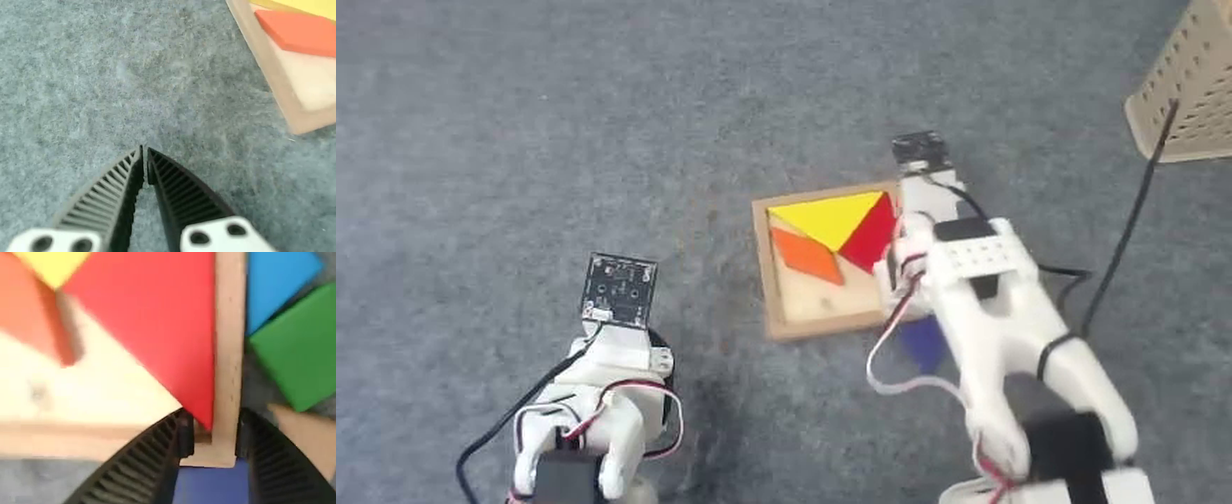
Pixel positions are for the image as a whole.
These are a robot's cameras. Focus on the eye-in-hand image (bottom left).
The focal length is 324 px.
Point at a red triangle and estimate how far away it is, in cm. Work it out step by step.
Position in the image: (152, 302)
Edges: (88, 310), (213, 311)
Size in pixels = √((213 - 88)² + (311 - 310)²) = 125 px
True size ≈ 4.5 cm
Depth = focal length · true size / size in pixels = 324 · 4.5 / 125 = 11.7 cm
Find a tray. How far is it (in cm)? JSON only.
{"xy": [228, 302], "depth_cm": 11.5}
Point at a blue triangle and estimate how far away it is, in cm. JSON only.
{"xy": [276, 258], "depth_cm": 11.1}
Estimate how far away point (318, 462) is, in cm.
13.4
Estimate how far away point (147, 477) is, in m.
0.090
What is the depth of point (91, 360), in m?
0.131
